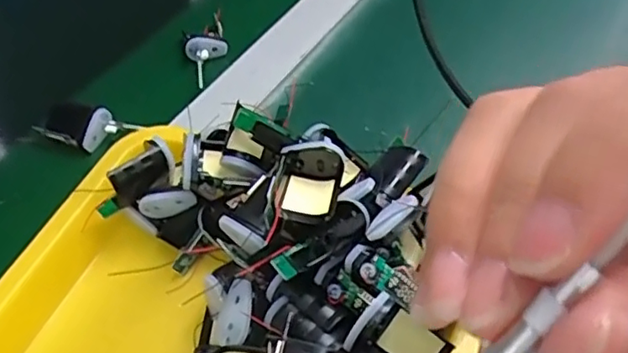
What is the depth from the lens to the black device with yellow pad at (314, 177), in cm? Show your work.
Edges: (310, 141), (310, 223)
Physical span across the view ≈ 4.4 cm
Apparent span = 223 - 141 = 82 px
Focal length ≈ 600 px
Distance = focal length × physical span / apparent span = 600 × 4.4 / 82 = 32.2 cm
